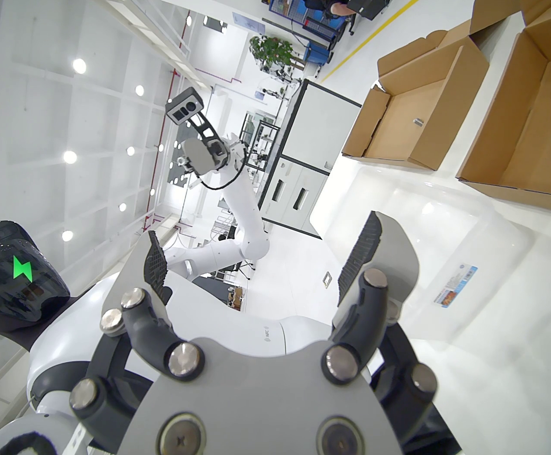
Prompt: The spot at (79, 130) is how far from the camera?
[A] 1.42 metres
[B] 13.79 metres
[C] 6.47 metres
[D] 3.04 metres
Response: D

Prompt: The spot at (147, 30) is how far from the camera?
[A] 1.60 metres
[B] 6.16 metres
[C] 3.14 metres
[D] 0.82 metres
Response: C

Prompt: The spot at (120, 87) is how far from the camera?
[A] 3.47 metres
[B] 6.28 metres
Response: A

